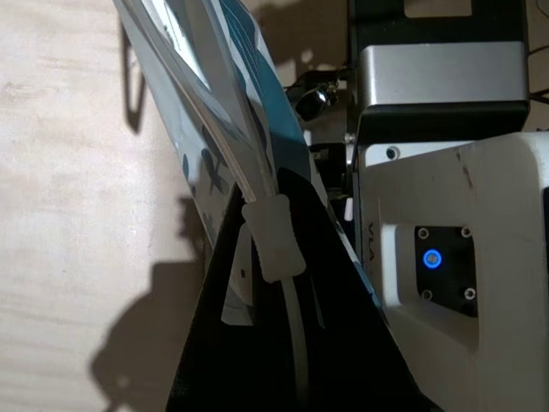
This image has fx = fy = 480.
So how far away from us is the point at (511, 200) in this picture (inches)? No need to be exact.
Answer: 8 in.
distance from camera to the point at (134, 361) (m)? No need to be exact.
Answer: 0.29 m.
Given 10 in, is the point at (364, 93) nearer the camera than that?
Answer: No.
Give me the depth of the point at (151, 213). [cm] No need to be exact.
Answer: 29 cm.
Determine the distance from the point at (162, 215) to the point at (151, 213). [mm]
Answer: 7 mm.
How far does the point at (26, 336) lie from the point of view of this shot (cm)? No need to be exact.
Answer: 27 cm.
